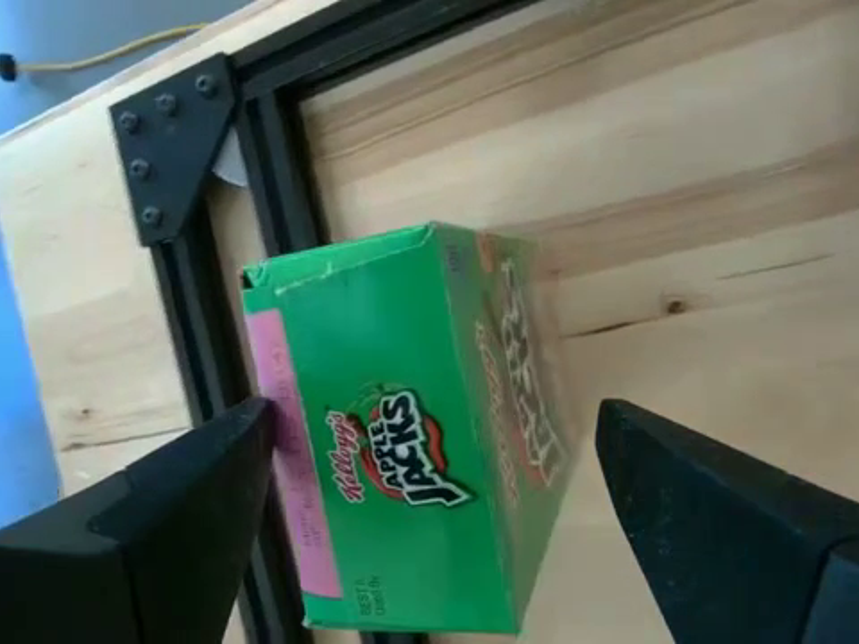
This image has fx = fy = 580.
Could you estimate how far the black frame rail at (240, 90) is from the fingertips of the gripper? 6.8 in
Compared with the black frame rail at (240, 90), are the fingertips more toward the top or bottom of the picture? bottom
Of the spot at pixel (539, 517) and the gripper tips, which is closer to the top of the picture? the gripper tips
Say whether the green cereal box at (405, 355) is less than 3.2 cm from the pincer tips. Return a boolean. true
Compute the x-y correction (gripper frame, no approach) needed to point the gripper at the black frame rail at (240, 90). left: 2.7 in, then up: 2.6 in
